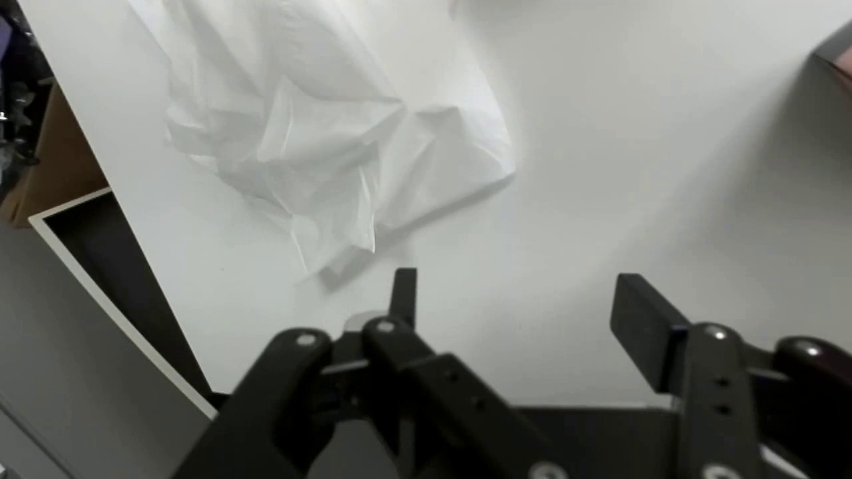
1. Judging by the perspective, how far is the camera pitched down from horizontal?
53°.
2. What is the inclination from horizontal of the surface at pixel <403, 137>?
49°.
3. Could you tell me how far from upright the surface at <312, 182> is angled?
66°.
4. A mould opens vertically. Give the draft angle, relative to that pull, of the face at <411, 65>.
66°.
